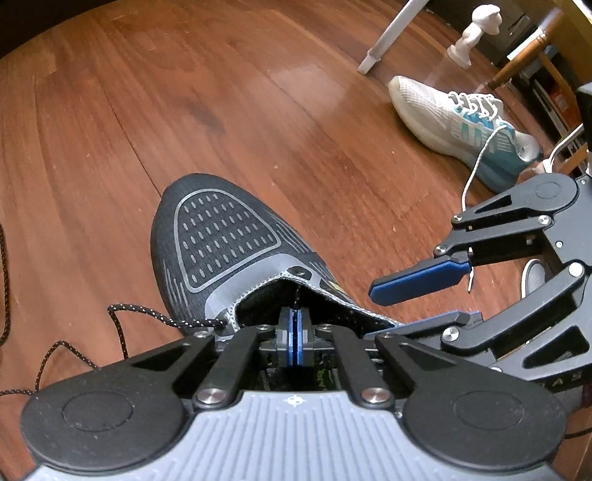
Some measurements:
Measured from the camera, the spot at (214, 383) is 6.0 centimeters away.
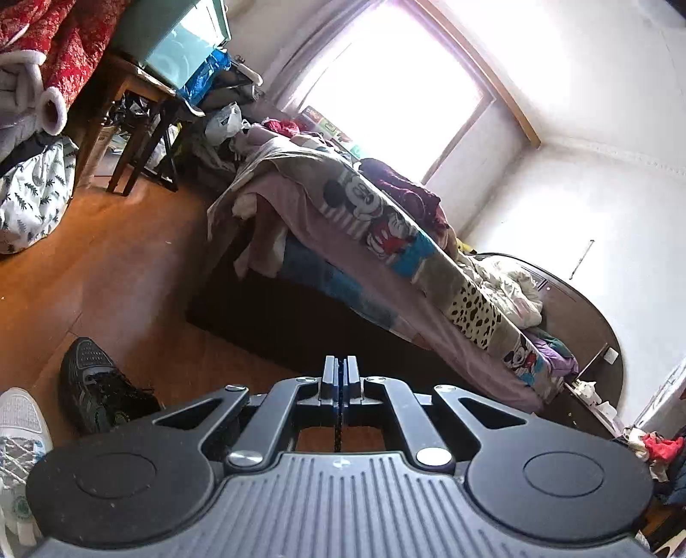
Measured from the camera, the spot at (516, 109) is 252.7 centimeters away.
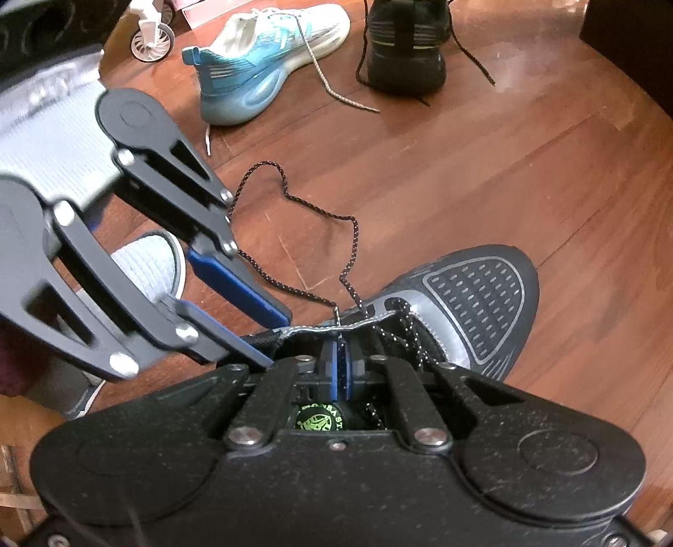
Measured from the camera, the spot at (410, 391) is 7.8 centimeters away.
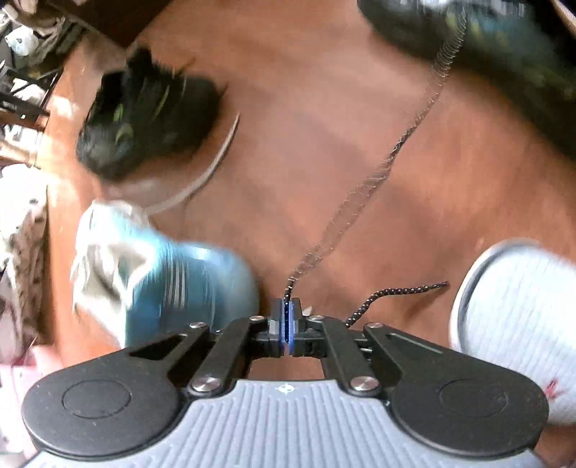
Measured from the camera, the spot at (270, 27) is 26.6 centimeters away.
